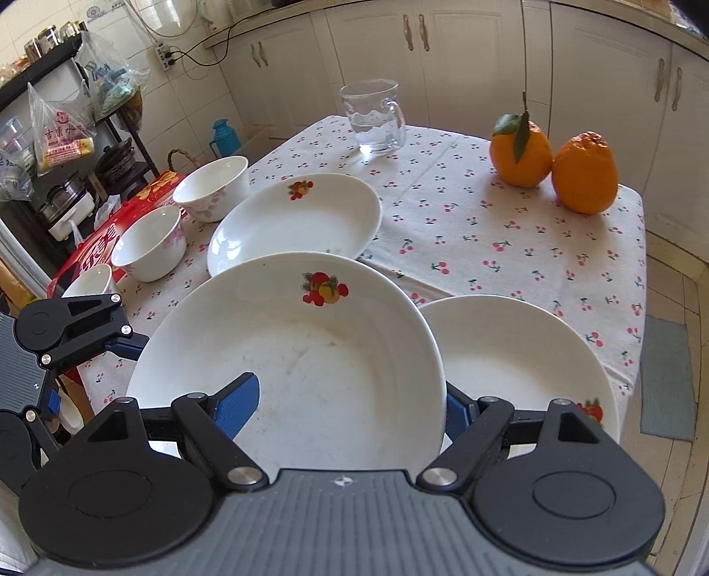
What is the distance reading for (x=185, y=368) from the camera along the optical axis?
6.71 inches

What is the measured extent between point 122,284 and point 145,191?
15.14 inches

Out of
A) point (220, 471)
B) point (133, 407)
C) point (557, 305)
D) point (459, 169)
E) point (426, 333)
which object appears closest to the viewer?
point (220, 471)

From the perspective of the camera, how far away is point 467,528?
0.138 ft

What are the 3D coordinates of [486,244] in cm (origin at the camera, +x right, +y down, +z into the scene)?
(13.7, -5.7, 29.4)

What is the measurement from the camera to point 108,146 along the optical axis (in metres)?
1.14

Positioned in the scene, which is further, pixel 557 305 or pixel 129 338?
pixel 557 305

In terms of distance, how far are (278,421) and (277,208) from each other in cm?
28.8

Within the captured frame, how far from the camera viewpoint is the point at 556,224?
29.3cm

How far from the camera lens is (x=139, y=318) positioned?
1.109 feet

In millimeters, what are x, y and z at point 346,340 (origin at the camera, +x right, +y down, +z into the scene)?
(1, 18, 165)

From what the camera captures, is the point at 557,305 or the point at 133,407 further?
the point at 557,305

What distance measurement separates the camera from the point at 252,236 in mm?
365

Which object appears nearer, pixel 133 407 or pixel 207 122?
pixel 133 407

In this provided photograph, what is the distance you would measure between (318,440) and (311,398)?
0.02m

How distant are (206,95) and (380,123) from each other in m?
1.68

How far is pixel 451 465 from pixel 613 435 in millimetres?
165

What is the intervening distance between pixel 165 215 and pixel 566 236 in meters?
0.48

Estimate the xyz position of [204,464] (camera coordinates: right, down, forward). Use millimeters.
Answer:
(-31, 35, 61)

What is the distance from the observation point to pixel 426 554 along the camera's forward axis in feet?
0.12

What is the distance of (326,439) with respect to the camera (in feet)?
0.47

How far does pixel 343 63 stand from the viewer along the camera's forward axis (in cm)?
109.3

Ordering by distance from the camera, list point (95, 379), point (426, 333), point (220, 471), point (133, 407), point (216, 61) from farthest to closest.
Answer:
point (216, 61)
point (95, 379)
point (426, 333)
point (133, 407)
point (220, 471)
